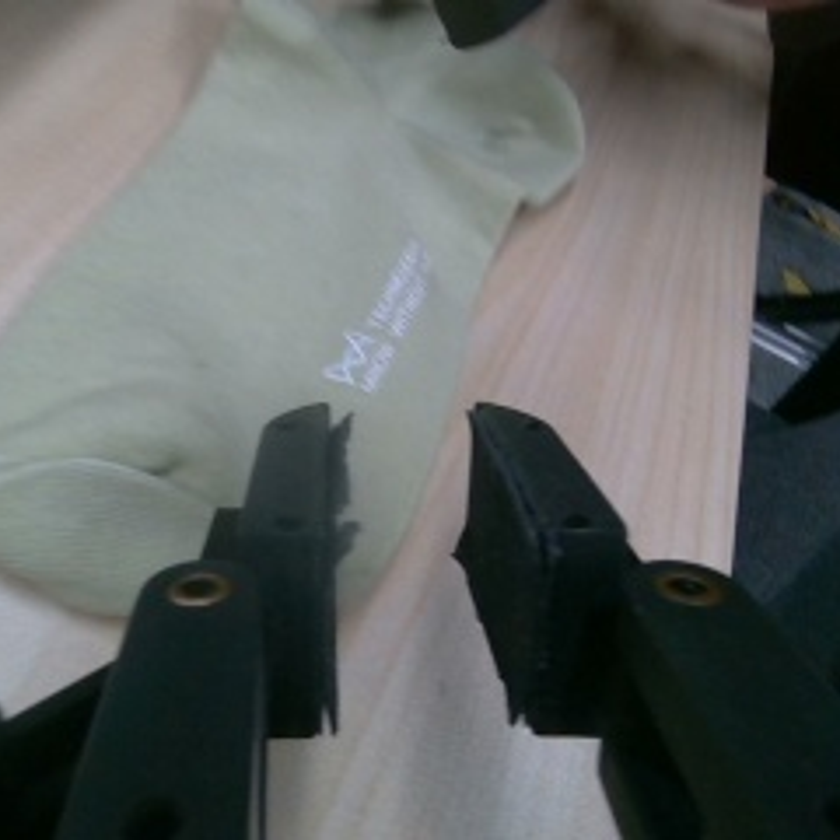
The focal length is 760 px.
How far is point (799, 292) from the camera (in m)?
1.344
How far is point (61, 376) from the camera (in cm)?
12.8
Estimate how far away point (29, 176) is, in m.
0.146
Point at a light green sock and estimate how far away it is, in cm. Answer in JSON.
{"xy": [260, 292], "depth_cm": 14.9}
